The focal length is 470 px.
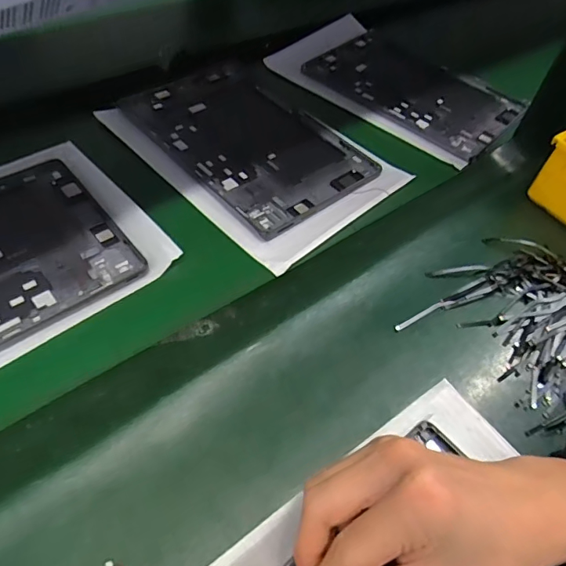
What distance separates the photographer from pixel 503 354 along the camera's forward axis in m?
0.375

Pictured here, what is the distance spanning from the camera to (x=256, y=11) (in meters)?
0.788

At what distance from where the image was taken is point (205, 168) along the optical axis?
1.544 ft

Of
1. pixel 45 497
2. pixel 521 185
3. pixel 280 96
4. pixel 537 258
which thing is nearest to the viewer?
pixel 45 497

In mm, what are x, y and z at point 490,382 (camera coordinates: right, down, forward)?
(158, 76, 358)

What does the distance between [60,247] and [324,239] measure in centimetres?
22.5

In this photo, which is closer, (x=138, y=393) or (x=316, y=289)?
(x=138, y=393)

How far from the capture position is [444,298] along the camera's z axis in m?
0.401

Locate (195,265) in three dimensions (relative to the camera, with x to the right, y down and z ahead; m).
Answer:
(-0.073, -0.015, 0.393)

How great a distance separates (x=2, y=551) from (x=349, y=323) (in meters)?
0.260

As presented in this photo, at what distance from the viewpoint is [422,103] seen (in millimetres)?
585

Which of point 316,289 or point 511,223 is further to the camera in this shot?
point 511,223

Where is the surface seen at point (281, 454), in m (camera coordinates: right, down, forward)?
(-0.001, 0.111, 0.305)

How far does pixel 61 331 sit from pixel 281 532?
20.8 centimetres

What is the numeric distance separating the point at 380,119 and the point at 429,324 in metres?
0.287

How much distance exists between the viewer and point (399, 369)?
35.1 cm

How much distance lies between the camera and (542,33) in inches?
28.25

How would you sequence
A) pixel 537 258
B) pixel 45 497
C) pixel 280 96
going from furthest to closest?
pixel 280 96 → pixel 537 258 → pixel 45 497

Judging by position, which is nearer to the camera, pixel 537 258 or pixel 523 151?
pixel 537 258

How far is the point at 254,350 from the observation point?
0.342 m

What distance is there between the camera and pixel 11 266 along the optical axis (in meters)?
0.375

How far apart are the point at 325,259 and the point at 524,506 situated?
0.236m

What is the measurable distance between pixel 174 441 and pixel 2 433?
0.105 meters
